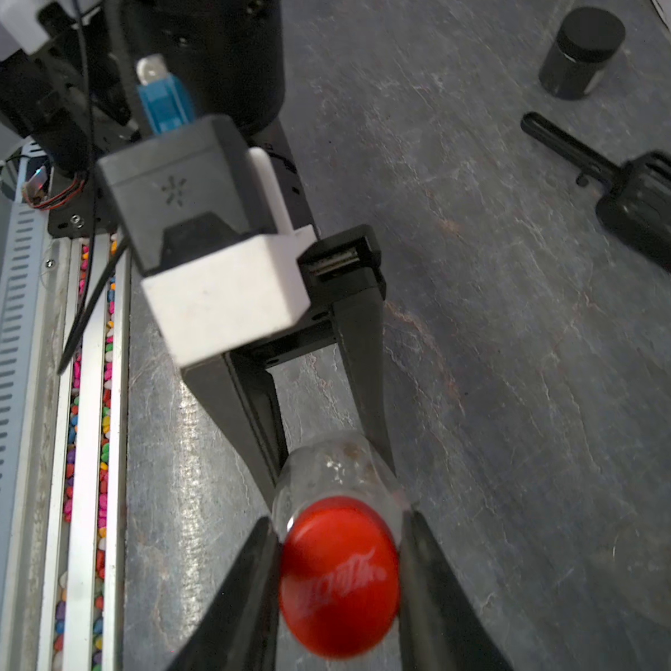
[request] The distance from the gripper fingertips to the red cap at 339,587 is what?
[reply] 9 millimetres, roughly.
